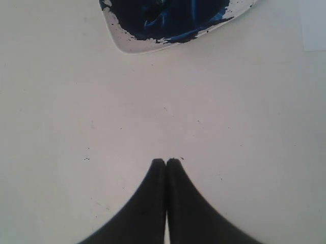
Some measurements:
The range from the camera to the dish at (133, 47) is 0.393 metres.
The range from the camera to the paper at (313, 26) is 0.355 metres.
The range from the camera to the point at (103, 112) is 0.401 metres.
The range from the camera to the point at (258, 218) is 0.327 metres.
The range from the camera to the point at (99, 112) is 0.403 metres.
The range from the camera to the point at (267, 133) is 0.344 metres.
